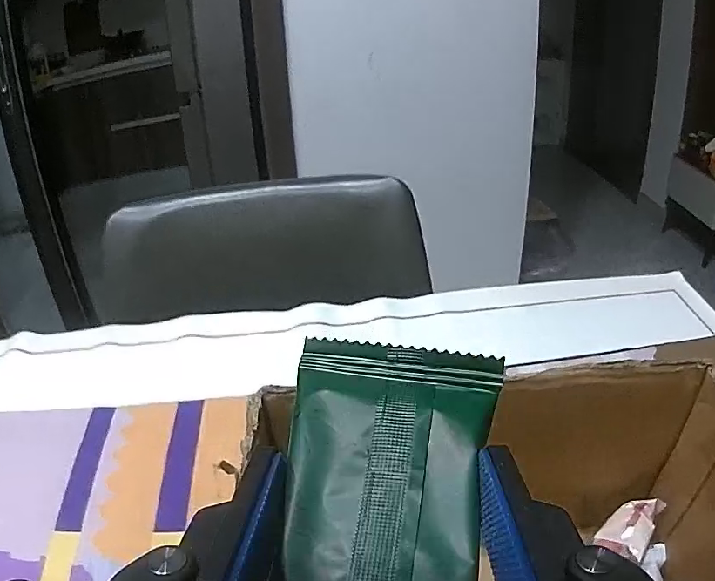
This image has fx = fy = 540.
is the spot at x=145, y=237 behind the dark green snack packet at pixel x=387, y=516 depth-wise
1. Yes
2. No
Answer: 1
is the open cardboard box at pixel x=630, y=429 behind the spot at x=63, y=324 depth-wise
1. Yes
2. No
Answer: 2
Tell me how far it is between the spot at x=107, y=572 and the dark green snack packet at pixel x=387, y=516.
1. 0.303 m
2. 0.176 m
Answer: 1
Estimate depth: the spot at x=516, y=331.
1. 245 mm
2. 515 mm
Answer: 2
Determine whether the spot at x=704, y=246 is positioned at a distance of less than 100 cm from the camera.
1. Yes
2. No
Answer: 2
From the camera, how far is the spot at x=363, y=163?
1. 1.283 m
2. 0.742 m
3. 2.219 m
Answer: 1
